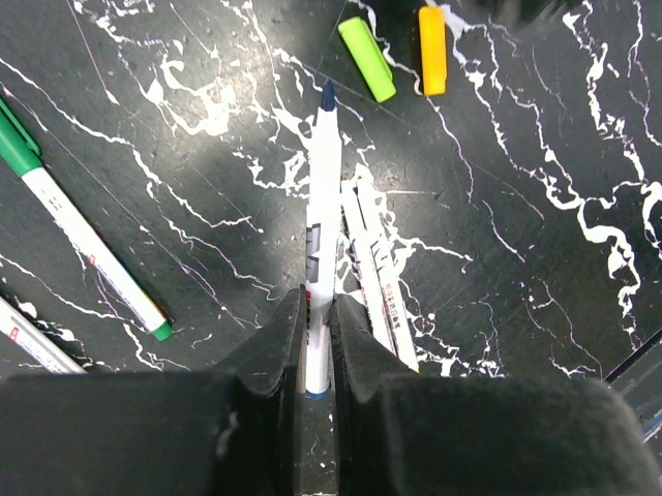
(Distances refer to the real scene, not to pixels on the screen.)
Question: how far the spot at (545, 84) from the spot at (31, 256)
Answer: 29.3cm

Question: Let me know the depth of the spot at (349, 316).
Answer: 11.7cm

Question: distance camera the spot at (545, 84)
Answer: 23.6cm

Question: camera to the spot at (158, 125) distance pls
Answer: 19.5cm

